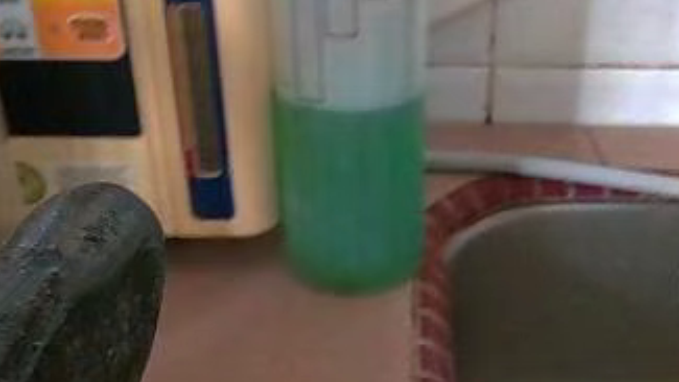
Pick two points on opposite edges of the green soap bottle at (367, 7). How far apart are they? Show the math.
Real span ≈ 5.6 cm
Edges: (272, 7), (425, 7)
Span in pixels = 425 − 272 = 153 px
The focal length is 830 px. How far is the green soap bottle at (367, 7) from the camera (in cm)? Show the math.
Depth = focal length × real span ÷ span in pixels = 830 × 5.6 ÷ 153 = 30.4 cm
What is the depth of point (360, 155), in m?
0.319
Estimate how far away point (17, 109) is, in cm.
32.2
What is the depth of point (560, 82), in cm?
50.3
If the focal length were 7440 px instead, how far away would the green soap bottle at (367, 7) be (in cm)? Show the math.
Depth = focal length × real span ÷ span in pixels = 7440 × 5.6 ÷ 153 = 272.3 cm
